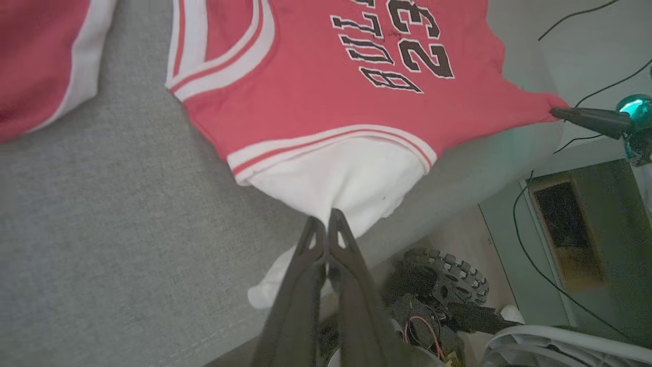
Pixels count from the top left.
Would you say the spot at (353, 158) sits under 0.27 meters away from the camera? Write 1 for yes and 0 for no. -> 1
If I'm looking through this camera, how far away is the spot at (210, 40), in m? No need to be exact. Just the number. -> 0.16
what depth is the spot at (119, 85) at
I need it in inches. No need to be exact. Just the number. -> 6
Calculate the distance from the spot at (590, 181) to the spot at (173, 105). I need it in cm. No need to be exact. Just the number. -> 94
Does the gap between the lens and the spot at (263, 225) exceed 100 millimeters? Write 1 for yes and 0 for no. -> 1
